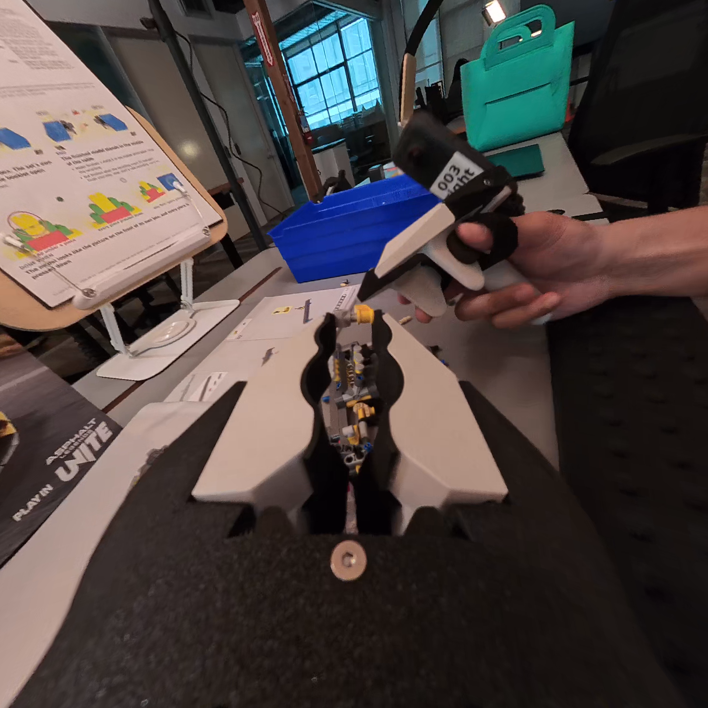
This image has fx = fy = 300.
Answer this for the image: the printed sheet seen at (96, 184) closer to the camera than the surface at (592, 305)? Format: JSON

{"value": false}

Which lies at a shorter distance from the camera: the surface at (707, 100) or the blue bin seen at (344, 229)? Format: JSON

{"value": "blue bin seen at (344, 229)"}

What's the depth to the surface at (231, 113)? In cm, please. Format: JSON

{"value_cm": 458.4}

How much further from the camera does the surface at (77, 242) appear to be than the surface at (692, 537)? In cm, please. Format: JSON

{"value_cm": 23.4}

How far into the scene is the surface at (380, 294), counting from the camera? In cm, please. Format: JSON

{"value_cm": 43.0}

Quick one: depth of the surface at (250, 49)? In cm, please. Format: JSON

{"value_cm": 485.6}

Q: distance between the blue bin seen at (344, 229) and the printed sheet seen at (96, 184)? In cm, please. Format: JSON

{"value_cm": 33.8}

